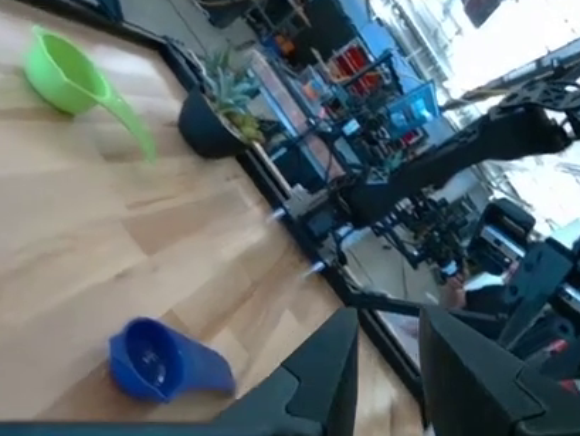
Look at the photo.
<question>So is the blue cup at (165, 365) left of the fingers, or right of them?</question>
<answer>Left.</answer>
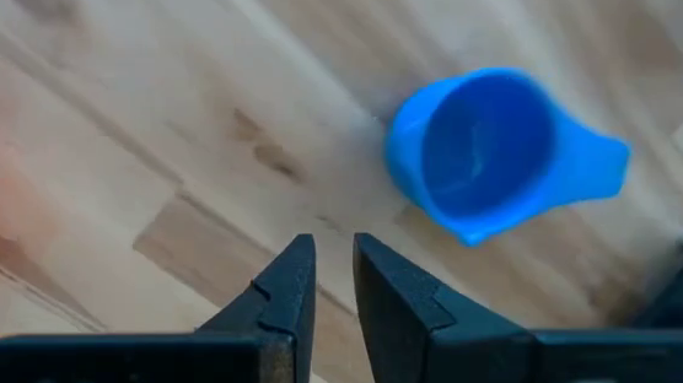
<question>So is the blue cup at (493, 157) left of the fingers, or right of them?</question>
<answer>Right.</answer>
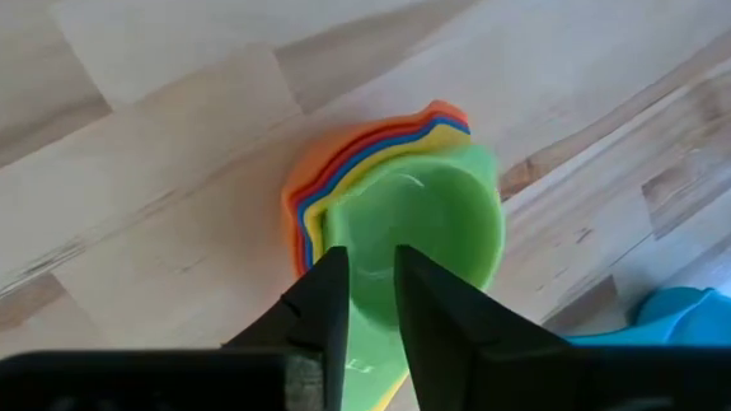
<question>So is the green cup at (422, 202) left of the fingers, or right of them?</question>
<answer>Right.</answer>
